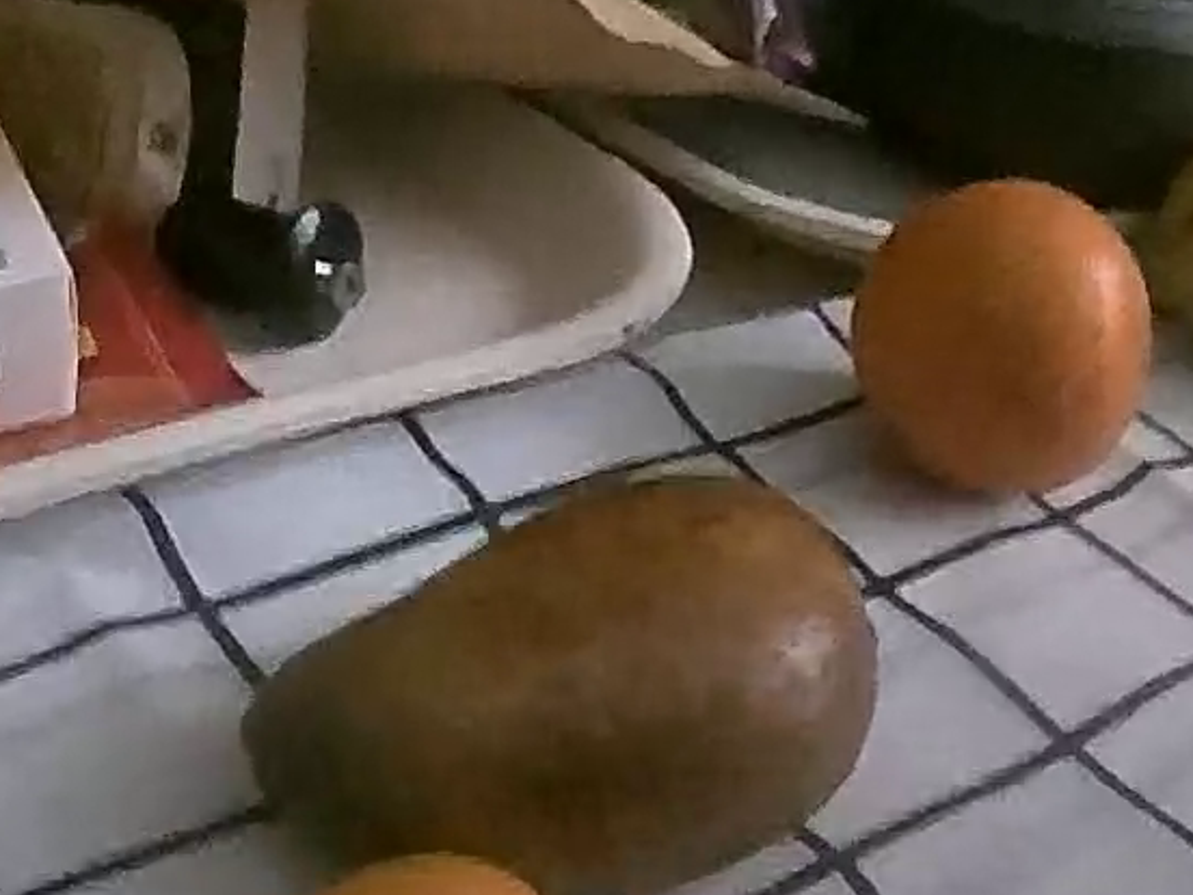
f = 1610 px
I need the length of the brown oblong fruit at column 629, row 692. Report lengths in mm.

68

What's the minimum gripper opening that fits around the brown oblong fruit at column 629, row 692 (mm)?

44

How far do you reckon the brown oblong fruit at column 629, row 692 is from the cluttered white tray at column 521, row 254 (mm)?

145

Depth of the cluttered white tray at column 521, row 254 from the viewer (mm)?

295

